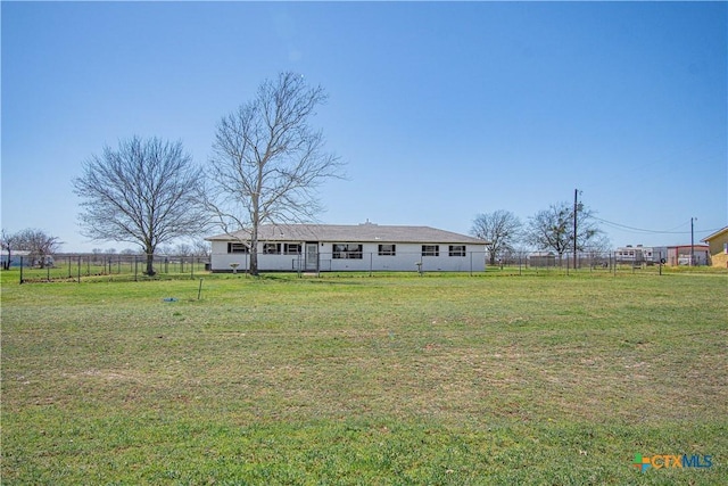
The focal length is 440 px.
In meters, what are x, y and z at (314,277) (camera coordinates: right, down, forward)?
(-2.94, 2.03, 26.02)

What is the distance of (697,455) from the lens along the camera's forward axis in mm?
3281

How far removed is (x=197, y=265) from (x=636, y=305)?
149 feet

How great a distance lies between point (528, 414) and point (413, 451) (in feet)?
4.59

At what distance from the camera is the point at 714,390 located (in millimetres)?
4832

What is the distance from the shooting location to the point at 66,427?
3730 mm

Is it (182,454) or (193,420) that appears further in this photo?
(193,420)

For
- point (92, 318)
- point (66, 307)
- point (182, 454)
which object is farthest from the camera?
point (66, 307)

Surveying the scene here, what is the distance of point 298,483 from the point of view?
9.37 ft

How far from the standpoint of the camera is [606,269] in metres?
39.4

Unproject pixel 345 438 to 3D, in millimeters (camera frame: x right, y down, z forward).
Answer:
(-151, 1574, 3520)

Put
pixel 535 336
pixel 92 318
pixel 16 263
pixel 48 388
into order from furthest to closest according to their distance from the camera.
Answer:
1. pixel 16 263
2. pixel 92 318
3. pixel 535 336
4. pixel 48 388

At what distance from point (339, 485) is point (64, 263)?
215ft

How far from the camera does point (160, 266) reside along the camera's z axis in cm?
4162

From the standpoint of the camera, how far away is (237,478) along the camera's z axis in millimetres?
2891

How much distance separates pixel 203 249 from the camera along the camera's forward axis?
176 ft

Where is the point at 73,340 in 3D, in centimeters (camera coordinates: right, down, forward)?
(-475, 160, 715)

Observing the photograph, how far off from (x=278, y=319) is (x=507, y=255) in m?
44.7

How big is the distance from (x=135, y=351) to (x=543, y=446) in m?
5.69

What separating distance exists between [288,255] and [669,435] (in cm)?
3063

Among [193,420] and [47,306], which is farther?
[47,306]

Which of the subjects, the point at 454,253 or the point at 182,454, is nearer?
the point at 182,454

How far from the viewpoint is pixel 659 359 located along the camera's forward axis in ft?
20.3
